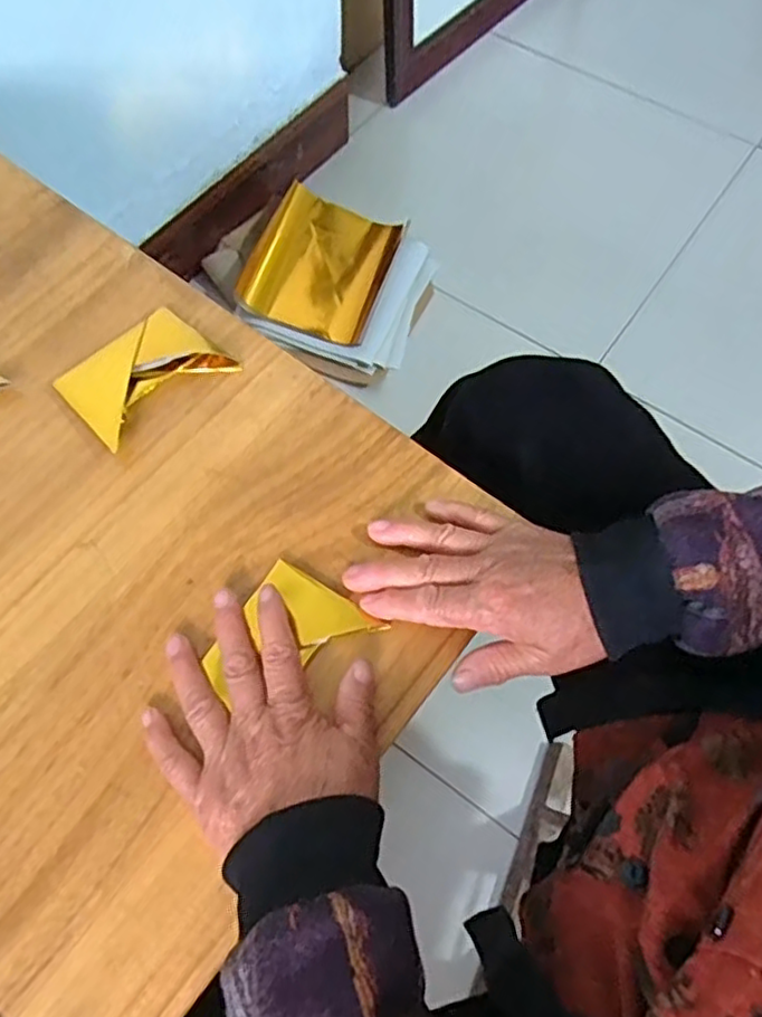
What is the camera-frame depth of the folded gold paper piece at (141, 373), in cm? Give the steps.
Opposite edges: (81, 420), (203, 336)
Real span parallel to the image plane ≈ 9.9 cm
Span in the image = √((203 - 81)² + (420 - 336)²) = 148 px
Focal length ≈ 710 px
Depth = focal length × real span / span in the image = 710 × 9.9 / 148 = 47.5 cm
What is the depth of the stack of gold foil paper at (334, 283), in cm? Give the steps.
Opposite edges: (243, 265), (409, 332)
Real span parallel to the image plane ≈ 27.7 cm
Span in the image = √((409 - 243)² + (332 - 265)²) = 179 px
Depth = focal length × real span / span in the image = 710 × 27.7 / 179 = 109.9 cm
